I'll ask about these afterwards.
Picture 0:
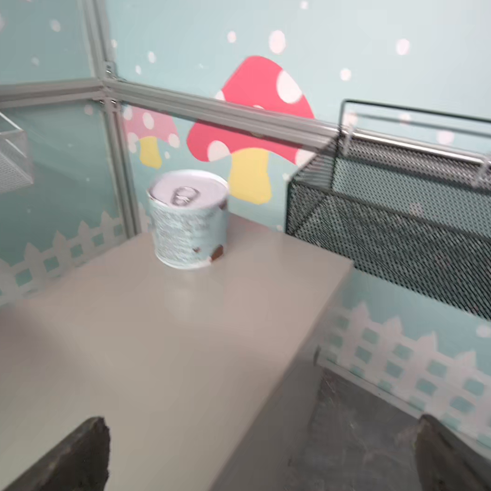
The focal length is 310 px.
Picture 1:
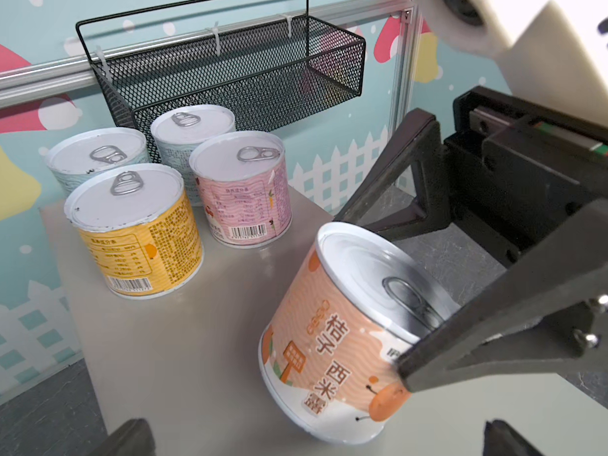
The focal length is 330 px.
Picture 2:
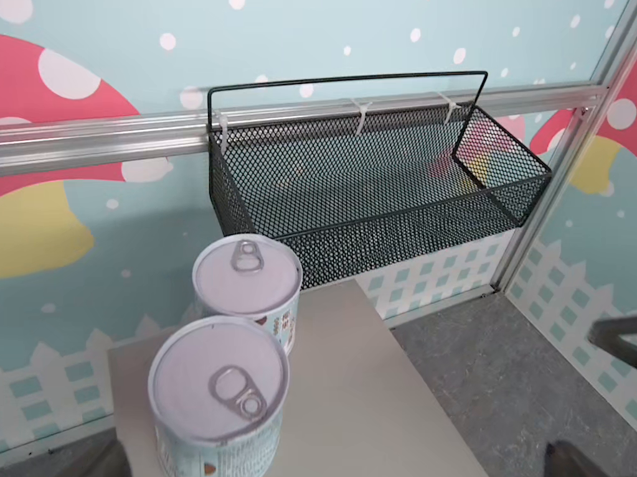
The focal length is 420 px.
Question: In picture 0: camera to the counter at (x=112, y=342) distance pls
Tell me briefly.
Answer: Relative to the camera, the counter at (x=112, y=342) sits at a depth of 227 mm.

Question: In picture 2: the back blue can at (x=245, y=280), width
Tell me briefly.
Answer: Measured across, the back blue can at (x=245, y=280) comes to 78 mm.

